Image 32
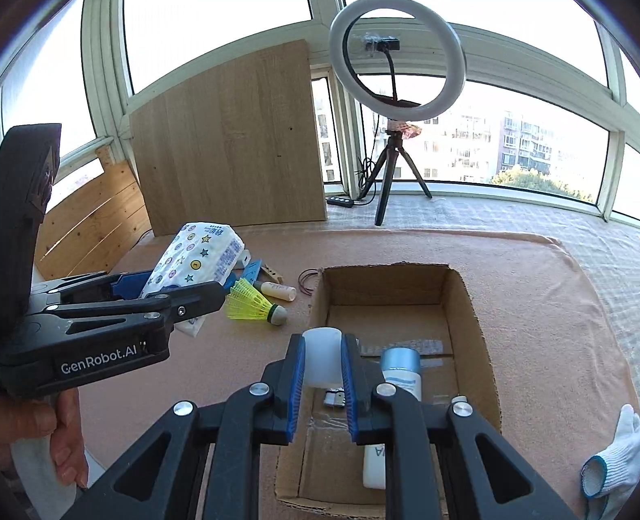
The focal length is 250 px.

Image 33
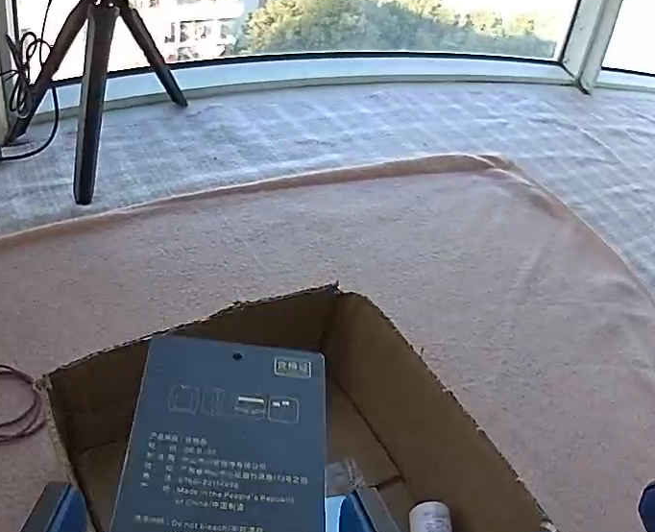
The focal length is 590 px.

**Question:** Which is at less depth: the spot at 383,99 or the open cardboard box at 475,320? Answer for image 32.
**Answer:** Looks like the open cardboard box at 475,320.

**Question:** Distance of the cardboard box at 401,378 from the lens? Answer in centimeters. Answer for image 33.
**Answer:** 29.3 centimeters.

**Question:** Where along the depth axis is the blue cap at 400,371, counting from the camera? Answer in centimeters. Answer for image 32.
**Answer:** Maybe 21.3 centimeters.

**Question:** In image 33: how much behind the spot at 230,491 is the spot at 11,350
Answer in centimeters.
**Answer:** Roughly 19.2 centimeters.

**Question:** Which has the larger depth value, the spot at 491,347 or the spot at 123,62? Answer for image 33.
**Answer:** The more distant is the spot at 123,62.

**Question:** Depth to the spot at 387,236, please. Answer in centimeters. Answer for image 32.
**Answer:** Roughly 45.7 centimeters.

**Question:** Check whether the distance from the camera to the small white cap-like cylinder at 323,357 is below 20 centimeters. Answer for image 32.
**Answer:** Yes.

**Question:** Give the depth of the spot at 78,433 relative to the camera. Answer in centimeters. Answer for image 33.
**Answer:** The spot at 78,433 sits about 26.1 centimeters away.

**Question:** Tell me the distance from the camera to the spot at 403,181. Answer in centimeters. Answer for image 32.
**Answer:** That's 61.0 centimeters.

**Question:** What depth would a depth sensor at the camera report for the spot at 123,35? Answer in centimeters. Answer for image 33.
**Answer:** It's 54.0 centimeters away.

